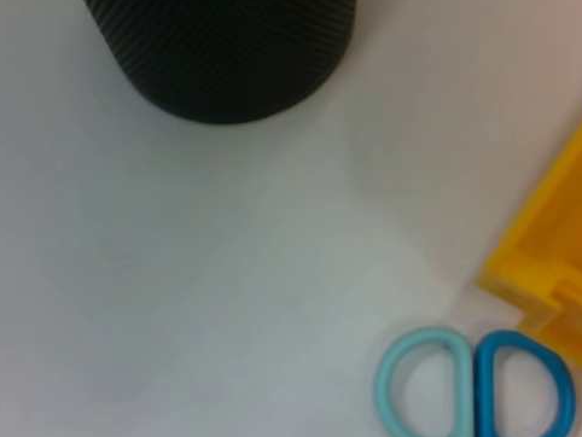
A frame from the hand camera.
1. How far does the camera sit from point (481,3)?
9.2in
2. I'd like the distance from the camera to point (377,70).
8.9in
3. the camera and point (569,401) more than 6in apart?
yes
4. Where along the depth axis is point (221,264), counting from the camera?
8.3in
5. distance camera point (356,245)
8.3in
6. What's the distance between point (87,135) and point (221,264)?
2.3in
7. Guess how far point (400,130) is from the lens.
8.7in
